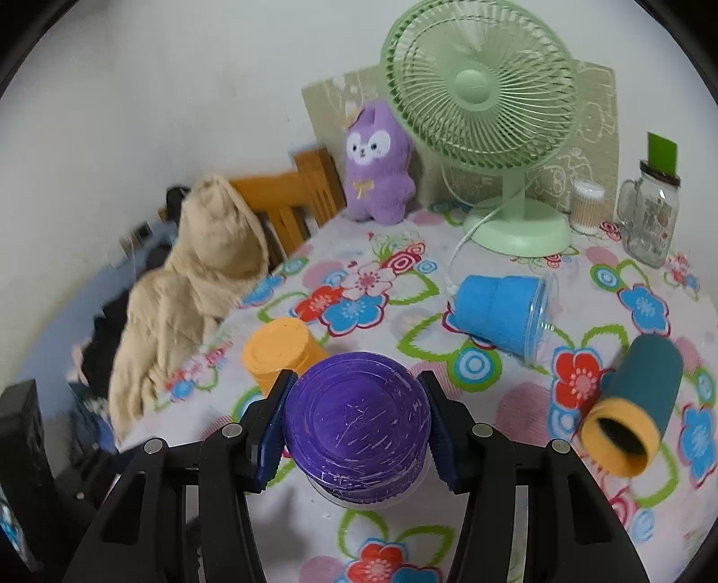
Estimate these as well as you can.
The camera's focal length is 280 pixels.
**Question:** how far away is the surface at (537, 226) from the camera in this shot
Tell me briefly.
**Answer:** Close to 31.7 cm.

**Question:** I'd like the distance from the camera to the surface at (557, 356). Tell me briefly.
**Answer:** That's 19.7 cm.

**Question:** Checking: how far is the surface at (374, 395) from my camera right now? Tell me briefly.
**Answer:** Looks like 10.1 cm.

